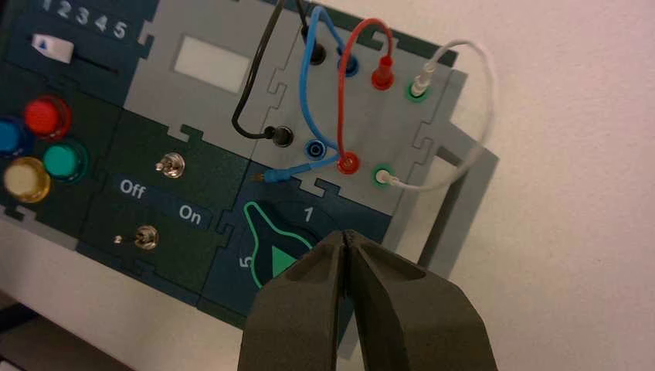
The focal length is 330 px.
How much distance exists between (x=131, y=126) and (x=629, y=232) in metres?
0.397

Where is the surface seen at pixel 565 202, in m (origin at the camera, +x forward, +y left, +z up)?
(0.275, -0.203, -0.017)

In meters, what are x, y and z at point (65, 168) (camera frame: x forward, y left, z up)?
(0.226, 0.181, 0.011)

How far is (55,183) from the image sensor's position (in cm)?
23.5

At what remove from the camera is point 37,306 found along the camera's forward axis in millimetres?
338

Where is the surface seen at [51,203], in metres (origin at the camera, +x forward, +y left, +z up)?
(0.236, 0.199, -0.015)

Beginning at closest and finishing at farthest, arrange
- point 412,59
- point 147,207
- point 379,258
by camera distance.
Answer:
point 379,258 → point 412,59 → point 147,207

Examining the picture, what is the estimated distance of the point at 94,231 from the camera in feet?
0.762

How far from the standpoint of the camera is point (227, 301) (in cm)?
22.0

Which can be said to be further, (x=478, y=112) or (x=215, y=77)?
(x=478, y=112)

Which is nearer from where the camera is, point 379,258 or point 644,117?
point 379,258

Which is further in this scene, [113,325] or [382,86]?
[113,325]

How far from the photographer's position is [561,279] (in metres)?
0.278

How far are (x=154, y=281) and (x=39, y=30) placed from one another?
0.195 metres

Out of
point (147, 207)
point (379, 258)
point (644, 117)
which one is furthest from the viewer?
point (644, 117)

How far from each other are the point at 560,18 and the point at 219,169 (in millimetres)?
300

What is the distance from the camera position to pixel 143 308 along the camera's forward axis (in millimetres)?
323

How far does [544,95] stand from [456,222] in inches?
6.29

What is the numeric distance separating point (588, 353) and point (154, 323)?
39.5 cm

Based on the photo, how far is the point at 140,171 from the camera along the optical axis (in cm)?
22.6

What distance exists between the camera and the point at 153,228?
8.86 inches

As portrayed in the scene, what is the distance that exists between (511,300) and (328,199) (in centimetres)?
19.7

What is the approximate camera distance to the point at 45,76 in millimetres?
232
